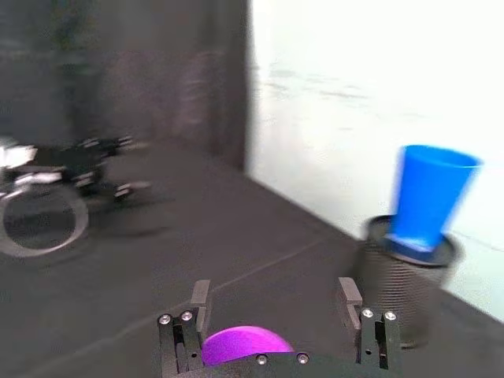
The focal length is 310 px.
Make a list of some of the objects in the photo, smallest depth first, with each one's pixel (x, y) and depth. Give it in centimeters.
- blue plastic cup: [433, 179], 25.0 cm
- black mesh pen holder: [388, 277], 27.1 cm

